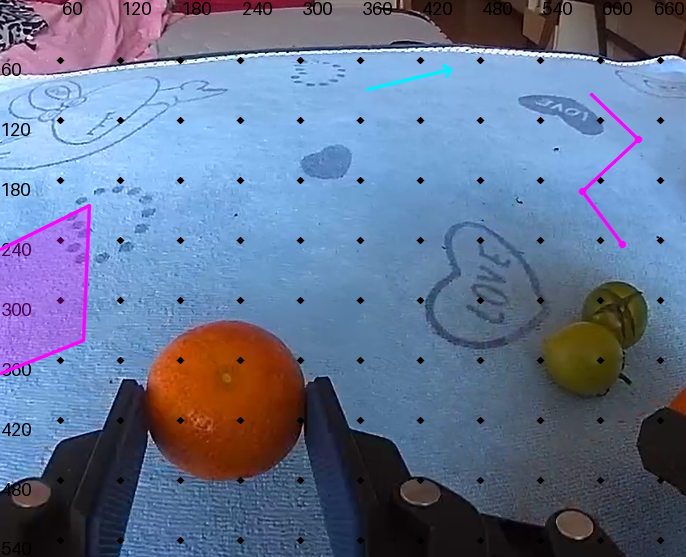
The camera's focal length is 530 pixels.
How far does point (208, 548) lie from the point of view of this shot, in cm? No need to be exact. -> 14 cm
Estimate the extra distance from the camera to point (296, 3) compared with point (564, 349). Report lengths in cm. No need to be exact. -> 251 cm
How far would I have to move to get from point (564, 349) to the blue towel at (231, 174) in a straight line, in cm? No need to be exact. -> 20 cm
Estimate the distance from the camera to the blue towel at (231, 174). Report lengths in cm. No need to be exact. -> 29 cm
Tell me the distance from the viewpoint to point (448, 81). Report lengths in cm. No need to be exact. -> 42 cm
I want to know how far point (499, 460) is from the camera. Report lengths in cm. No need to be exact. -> 17 cm
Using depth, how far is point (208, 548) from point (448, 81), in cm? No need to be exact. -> 40 cm
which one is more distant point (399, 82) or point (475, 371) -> Point (399, 82)
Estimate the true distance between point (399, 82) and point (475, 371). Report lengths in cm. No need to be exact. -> 29 cm
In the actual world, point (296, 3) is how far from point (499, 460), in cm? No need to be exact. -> 301 cm
